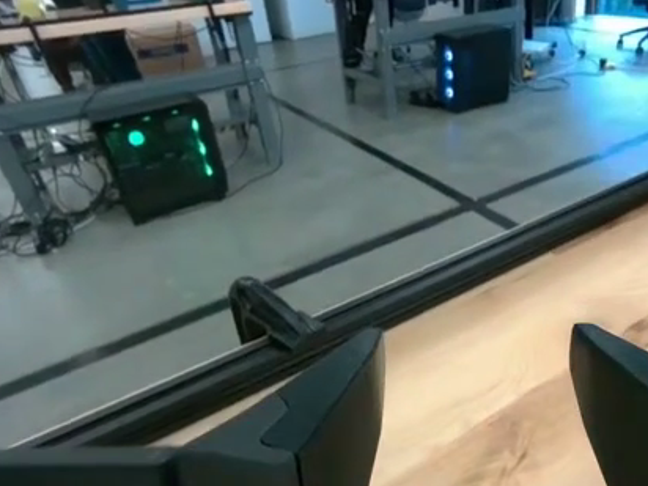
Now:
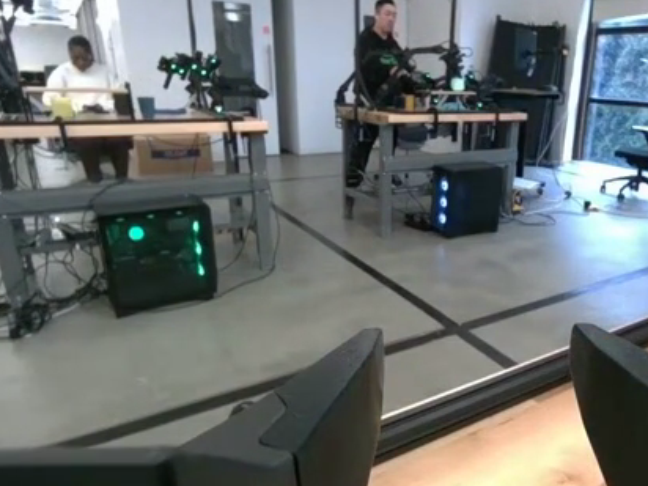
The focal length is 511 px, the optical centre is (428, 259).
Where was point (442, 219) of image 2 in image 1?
[449, 93]
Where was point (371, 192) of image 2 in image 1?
[373, 71]
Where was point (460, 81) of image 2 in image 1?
out of view
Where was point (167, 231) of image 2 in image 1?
[167, 133]
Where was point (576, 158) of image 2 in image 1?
[590, 12]
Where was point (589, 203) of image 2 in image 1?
[605, 61]
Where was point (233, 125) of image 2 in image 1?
[213, 8]
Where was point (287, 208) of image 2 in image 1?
[286, 98]
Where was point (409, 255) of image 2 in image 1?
[418, 135]
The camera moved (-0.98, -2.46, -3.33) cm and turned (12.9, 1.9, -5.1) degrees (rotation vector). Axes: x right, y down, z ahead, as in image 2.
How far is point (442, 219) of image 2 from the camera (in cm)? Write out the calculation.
Match in image 1: (449, 93)
Lens distortion: small
With the camera's turn undone = (449, 93) rotated by (-12.9, -1.9, 5.1) degrees = (440, 215)
Disparity in y = 215 - 219 = -4 px, too small to triangulate
Estimated depth ~ 359.5 cm
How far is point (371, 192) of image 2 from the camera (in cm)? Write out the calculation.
Match in image 1: (373, 71)
Lens distortion: small
With the camera's turn undone = (373, 71) rotated by (-12.9, -1.9, 5.1) degrees = (370, 188)
Disparity in y = 188 - 192 = -4 px, too small to triangulate
Estimated depth ~ 373.3 cm
